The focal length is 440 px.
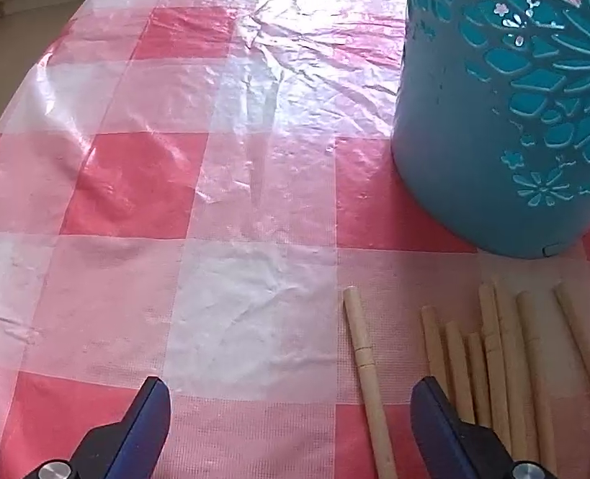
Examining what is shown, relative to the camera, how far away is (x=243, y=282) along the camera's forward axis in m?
0.153

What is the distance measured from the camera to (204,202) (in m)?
0.170

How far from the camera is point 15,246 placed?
0.514 ft

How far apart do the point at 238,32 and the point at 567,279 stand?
0.208 m

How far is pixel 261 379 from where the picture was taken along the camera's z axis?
0.135 m

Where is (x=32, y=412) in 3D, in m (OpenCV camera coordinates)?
(-0.089, 0.057, 0.123)

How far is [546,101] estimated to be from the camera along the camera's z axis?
9.7 cm

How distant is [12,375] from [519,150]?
18.1 centimetres

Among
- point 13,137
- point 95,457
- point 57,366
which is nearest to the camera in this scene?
point 95,457

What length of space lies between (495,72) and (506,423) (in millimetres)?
107

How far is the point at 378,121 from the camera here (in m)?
0.197

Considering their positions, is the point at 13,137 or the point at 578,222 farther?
the point at 13,137

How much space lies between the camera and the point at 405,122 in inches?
6.29

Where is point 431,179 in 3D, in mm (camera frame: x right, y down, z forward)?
(50, -22, 157)

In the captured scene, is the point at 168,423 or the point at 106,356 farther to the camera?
the point at 106,356

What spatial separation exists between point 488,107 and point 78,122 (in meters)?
0.179

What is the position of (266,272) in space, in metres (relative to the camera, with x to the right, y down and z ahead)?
(-0.010, 0.012, 0.155)

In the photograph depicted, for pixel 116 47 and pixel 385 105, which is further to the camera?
pixel 116 47

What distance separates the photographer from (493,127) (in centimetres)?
11.6

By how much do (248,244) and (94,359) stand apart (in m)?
0.069

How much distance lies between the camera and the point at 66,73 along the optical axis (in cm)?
21.4

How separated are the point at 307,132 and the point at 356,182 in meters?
0.034

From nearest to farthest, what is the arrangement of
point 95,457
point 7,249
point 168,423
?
1. point 95,457
2. point 168,423
3. point 7,249
